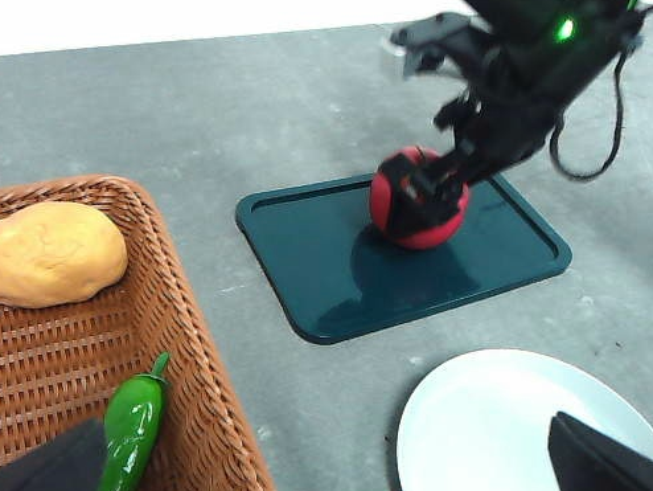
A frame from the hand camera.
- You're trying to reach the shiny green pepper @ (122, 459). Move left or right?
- In the photo, the shiny green pepper @ (122, 459) is found to the left of the gripper.
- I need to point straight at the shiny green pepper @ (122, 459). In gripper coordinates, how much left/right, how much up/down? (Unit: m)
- The in-plane displacement from the gripper axis to the shiny green pepper @ (122, 459) amounts to 0.110 m left and 0.124 m down.
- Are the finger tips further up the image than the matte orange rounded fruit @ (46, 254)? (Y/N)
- N.
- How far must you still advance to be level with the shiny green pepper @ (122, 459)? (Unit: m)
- Measured along the approach axis, the fingertips are short of the shiny green pepper @ (122, 459) by 0.160 m.
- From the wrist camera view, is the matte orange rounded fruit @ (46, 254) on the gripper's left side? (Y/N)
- Y
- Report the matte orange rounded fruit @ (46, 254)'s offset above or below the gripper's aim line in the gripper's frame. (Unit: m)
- The up/down move of the end effector in its own frame that lines it up with the matte orange rounded fruit @ (46, 254) is 0.038 m down.
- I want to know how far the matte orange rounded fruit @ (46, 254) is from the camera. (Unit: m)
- The estimated depth of the matte orange rounded fruit @ (46, 254) from the camera is 0.366 m.
